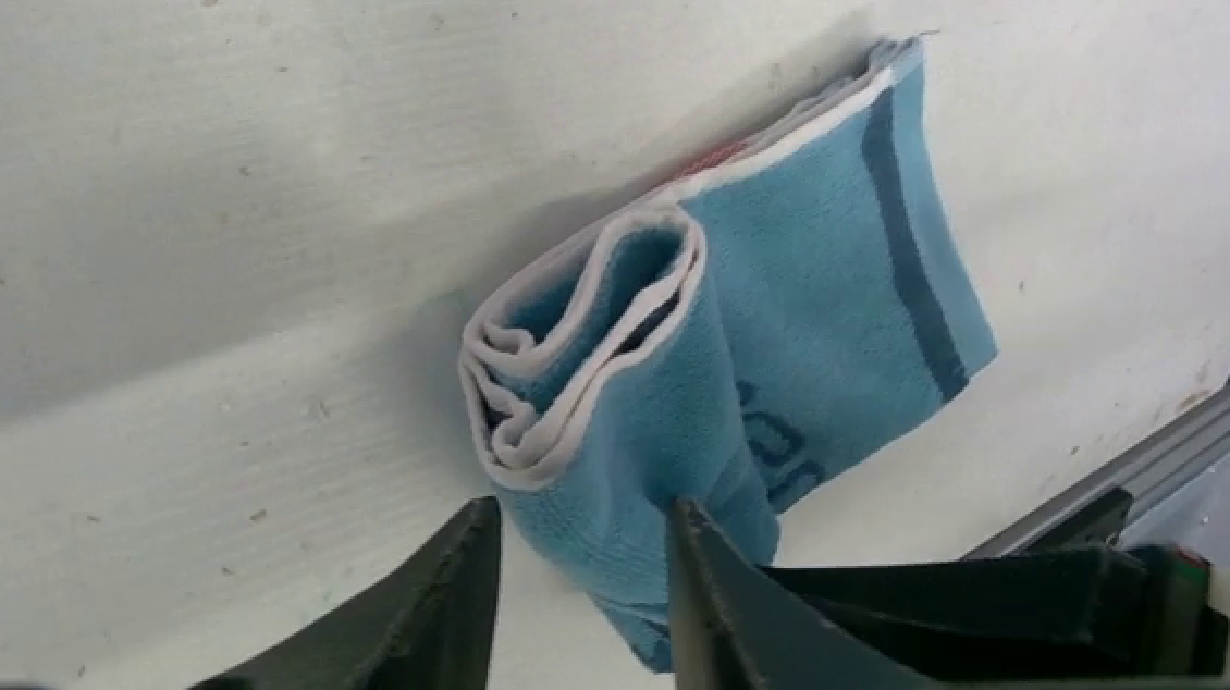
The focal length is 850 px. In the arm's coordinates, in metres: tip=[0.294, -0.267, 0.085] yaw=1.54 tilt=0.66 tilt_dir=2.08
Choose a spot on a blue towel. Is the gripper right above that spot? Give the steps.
Blue towel: pixel (665, 401)
Spot straight below the gripper: (423, 340)
Error right in the picture ≈ 0.043 m
Error up in the picture ≈ -0.013 m
Picture right, in the arm's axes = (cos(yaw), sin(yaw)) = (cos(1.54), sin(1.54)) = (0.031, 1.000)
Picture up, in the arm's axes = (-sin(yaw), cos(yaw)) = (-1.000, 0.031)
Move = error right * picture right + error up * picture up = 0.043 * (0.031, 1.000) + (-0.013) * (-1.000, 0.031) = (0.014, 0.043) m
New position = tip + move = (0.294, -0.267) + (0.014, 0.043) = (0.308, -0.224) m
Length of the move = sqrt(0.014^2 + 0.043^2) = 0.045 m
Lined up (within 0.02 m)? 0.045 >= 0.02, so no
